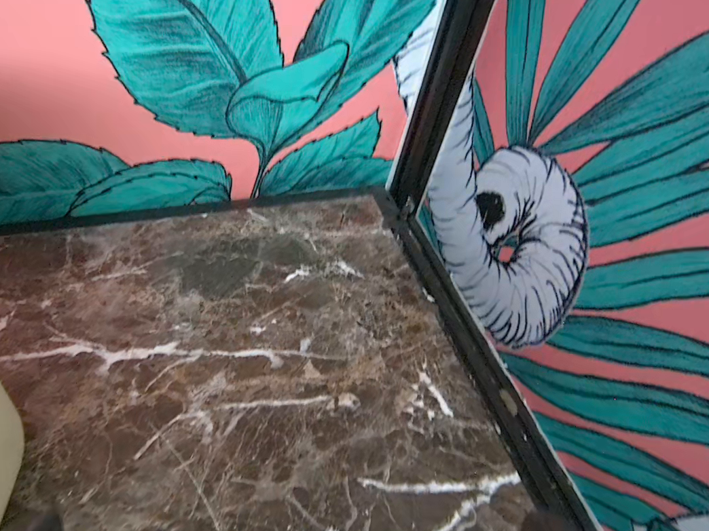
Do you think the spot at pixel (644,222) or the spot at pixel (370,22) is closer to the camera?
=> spot at pixel (644,222)
Give me the depth of the spot at pixel (32,55). Report lengths in centimeters. Just the number.
=> 34.3
Depth-wise, which is further back, the spot at pixel (233,306) or the spot at pixel (452,471)?
=> spot at pixel (233,306)
How much is the distance from the spot at pixel (233,306) to the spot at pixel (422,345), in centimeters? Just the number.
=> 16.5
Work out how far the spot at pixel (422,345) is from the camera's viewpoint. Report lengths in centimeters. Just the number.
=> 40.2
distance camera the spot at pixel (619,304)
Report lengths in centimeters. Just the number.
=> 35.1
